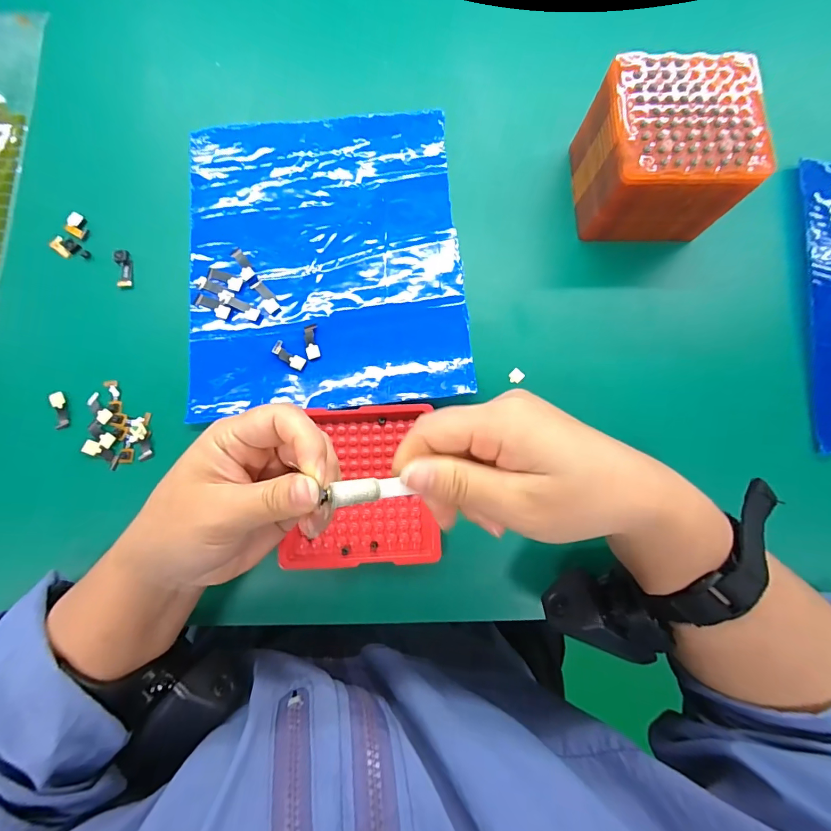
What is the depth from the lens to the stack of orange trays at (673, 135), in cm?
27.0
